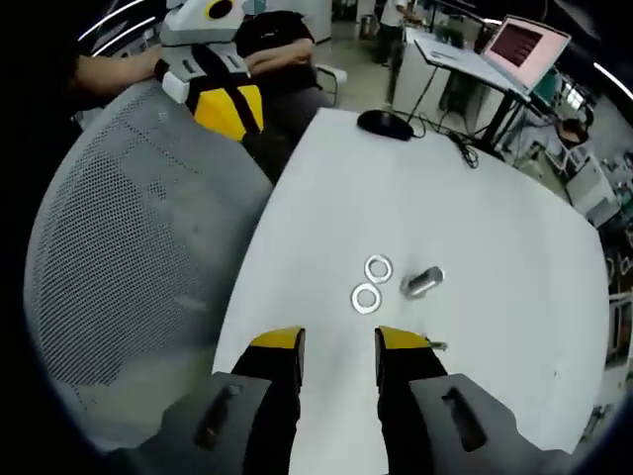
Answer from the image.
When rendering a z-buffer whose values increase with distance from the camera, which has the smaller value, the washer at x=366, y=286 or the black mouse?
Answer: the washer
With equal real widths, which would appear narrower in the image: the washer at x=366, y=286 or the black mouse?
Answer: the black mouse
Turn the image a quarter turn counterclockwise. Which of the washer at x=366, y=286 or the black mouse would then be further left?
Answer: the black mouse
